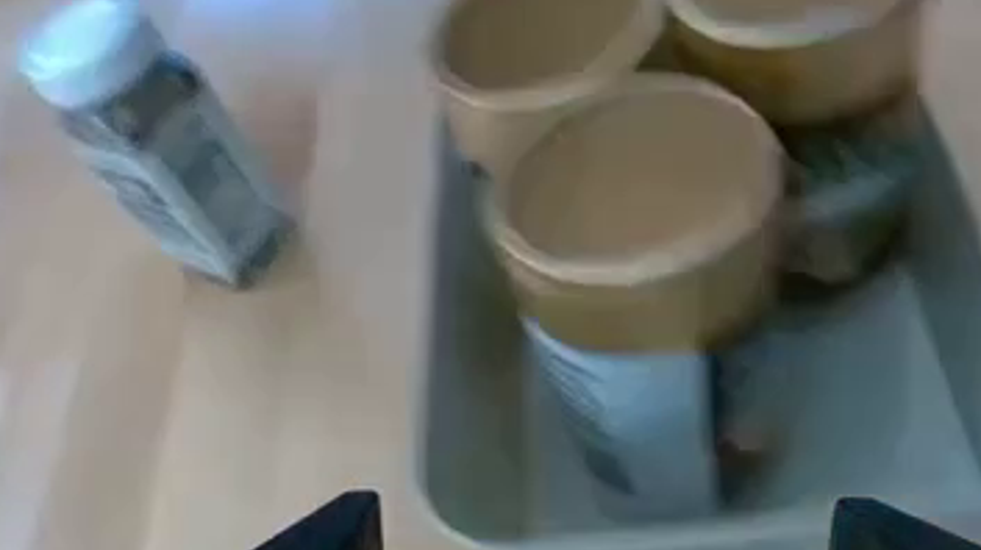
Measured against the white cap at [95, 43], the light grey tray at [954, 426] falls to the right in the image.
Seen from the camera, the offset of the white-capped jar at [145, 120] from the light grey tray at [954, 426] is 9.7 inches left, 4.0 inches up and 2.0 inches forward.
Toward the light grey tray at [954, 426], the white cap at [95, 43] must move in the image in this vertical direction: down.
